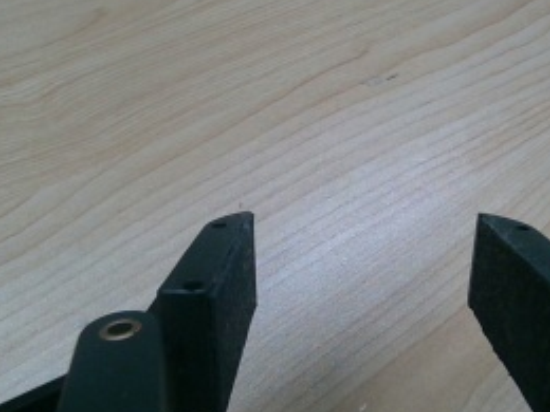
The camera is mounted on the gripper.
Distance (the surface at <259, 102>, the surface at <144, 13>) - 8.5 centimetres
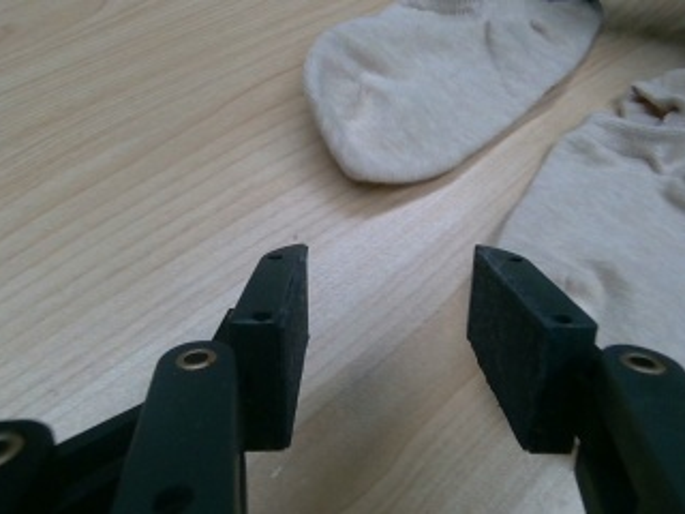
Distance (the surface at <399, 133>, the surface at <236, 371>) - 13.4 centimetres
